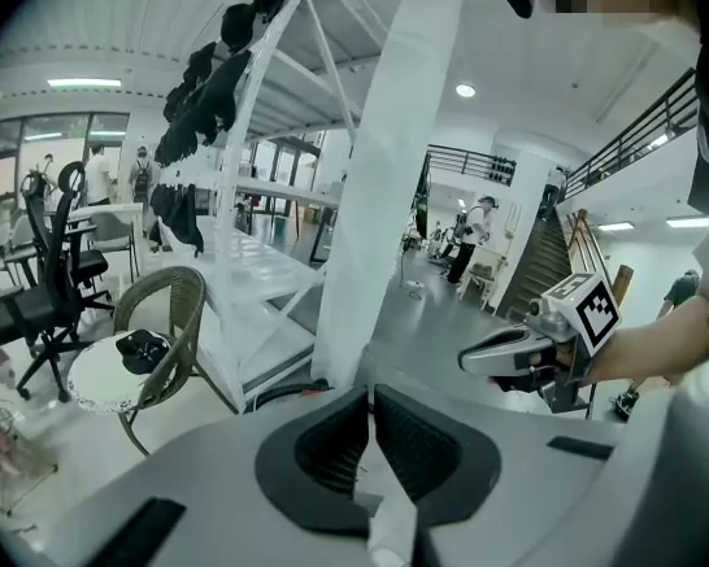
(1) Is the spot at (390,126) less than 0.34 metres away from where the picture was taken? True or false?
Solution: false
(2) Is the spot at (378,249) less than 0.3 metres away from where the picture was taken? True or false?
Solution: false
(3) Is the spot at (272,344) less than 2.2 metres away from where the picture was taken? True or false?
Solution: true
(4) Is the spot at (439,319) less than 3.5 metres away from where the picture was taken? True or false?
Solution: true
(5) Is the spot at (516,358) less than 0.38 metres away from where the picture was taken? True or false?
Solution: true
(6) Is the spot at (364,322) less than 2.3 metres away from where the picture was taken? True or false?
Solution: true
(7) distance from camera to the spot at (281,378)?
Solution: The distance from the camera to the spot at (281,378) is 0.933 metres.
